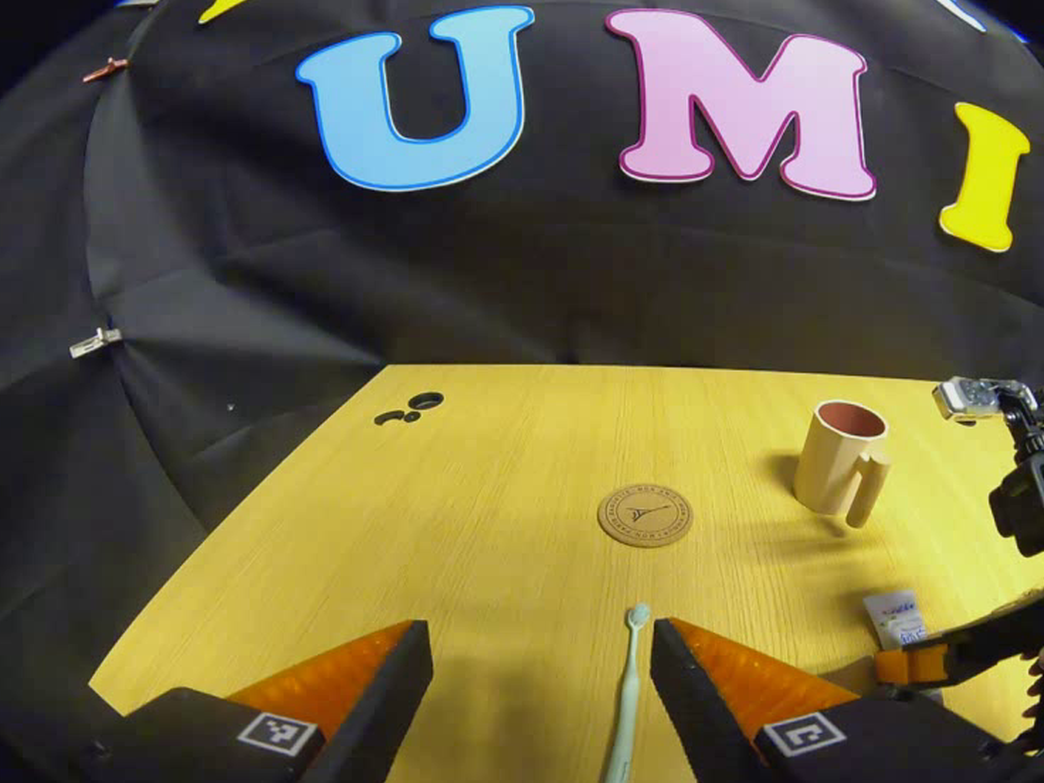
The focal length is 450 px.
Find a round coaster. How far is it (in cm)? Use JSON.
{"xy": [644, 517], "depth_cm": 40.4}
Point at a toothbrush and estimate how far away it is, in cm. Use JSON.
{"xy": [629, 700], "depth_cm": 23.9}
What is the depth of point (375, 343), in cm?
70.4
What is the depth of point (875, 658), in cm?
22.1
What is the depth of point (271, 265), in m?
0.595
